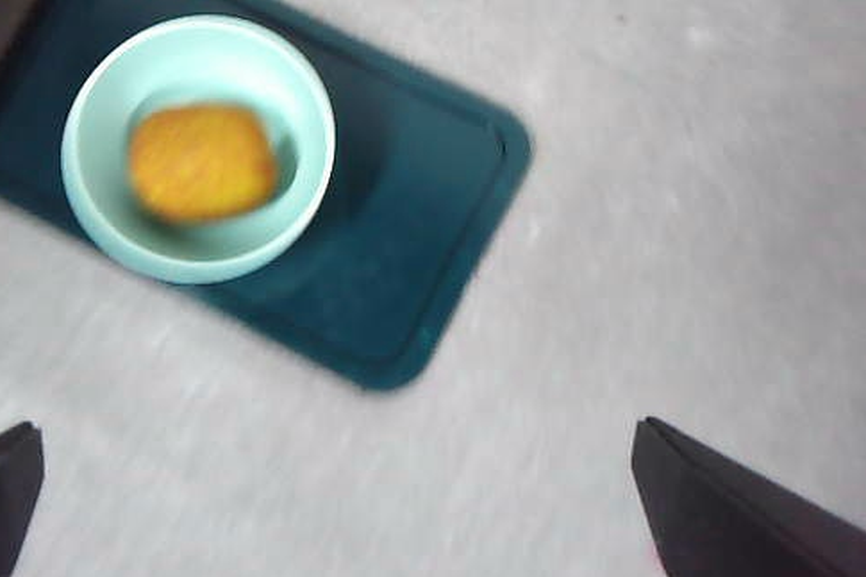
Would a 200 mm advance of the TCP along its approach vector fall short of the bowl at pixel column 199, row 250? Answer: yes
Align with the bowl at pixel column 199, row 250: left or right? Tell me briefly. Answer: Left, judging by the image.
